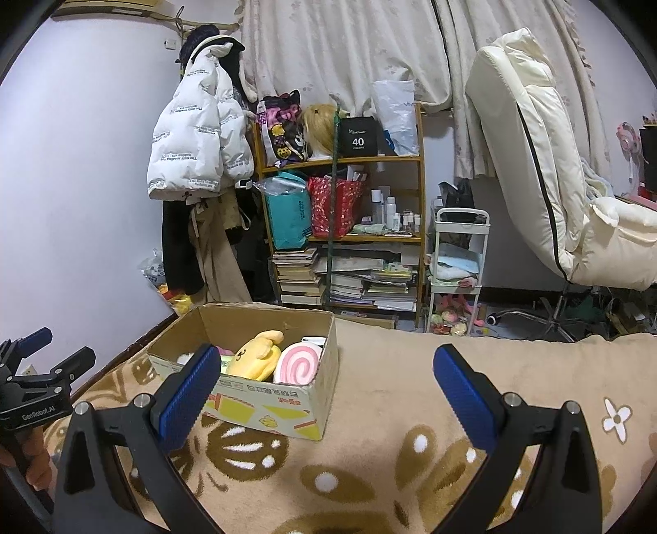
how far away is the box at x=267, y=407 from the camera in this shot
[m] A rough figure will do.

0.25 meters

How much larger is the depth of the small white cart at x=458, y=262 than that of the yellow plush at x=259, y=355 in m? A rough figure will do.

0.59 meters

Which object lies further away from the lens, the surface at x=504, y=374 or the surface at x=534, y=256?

the surface at x=534, y=256

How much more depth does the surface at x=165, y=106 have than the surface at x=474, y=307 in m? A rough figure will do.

0.14 meters

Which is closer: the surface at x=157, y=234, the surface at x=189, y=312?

the surface at x=189, y=312

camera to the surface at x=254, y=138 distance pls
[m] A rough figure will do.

0.95 meters

